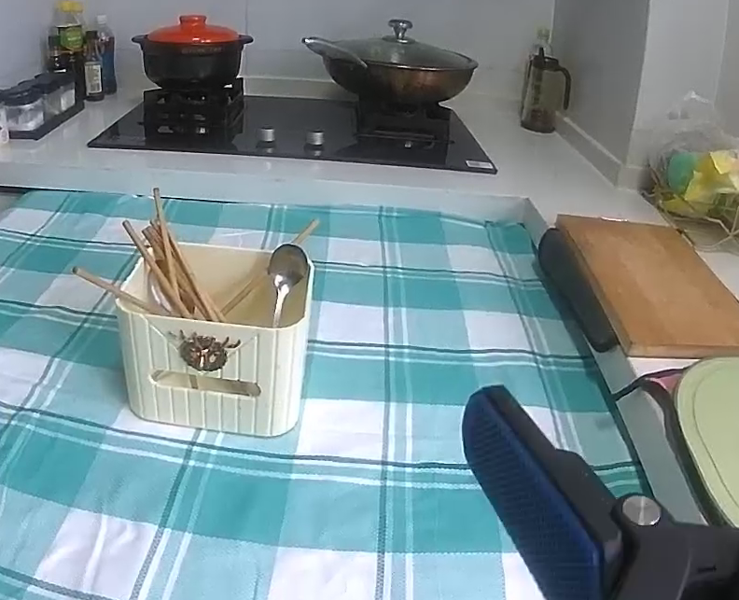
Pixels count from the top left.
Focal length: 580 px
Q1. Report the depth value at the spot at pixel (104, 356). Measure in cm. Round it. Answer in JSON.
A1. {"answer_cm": 56}

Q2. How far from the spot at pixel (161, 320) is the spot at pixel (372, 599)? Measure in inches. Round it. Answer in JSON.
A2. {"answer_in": 11}

